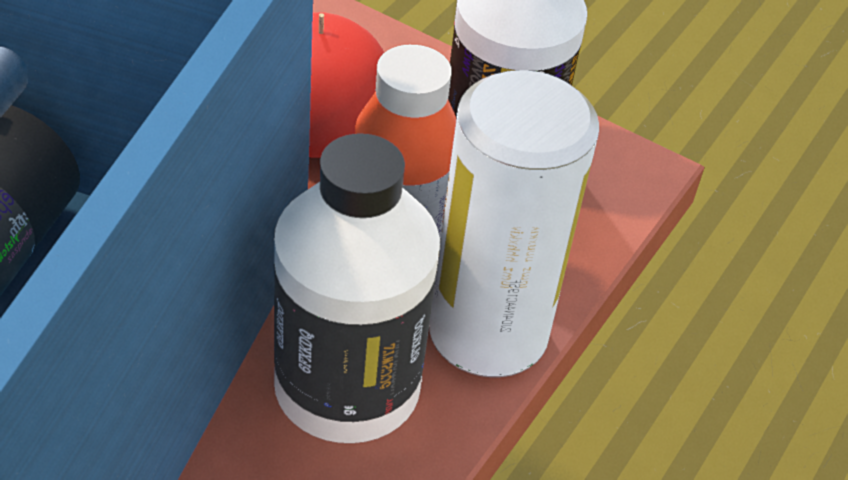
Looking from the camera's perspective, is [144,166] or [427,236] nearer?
[144,166]

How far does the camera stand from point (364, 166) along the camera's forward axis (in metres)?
0.481

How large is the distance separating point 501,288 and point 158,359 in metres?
0.141

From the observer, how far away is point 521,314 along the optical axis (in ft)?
1.808

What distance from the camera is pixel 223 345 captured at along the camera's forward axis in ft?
1.788

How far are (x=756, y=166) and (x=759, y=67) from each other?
183 mm

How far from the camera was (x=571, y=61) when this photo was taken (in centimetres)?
61.8

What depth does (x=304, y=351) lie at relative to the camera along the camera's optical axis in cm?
52.1

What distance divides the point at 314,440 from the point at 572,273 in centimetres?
15.1

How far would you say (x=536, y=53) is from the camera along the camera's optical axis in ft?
1.969

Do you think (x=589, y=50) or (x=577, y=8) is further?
(x=589, y=50)

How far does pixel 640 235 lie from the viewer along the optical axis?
0.650m

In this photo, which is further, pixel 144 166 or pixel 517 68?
pixel 517 68

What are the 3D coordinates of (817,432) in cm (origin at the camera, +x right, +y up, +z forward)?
(38.4, -18.8, 132.4)

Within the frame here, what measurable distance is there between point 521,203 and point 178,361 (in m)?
0.138

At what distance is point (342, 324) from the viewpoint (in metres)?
0.500

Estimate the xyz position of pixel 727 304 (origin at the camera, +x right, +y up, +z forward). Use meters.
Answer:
(0.319, -0.068, 1.427)

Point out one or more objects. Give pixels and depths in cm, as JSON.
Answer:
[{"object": "can", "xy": [509, 219], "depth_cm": 50.8}]
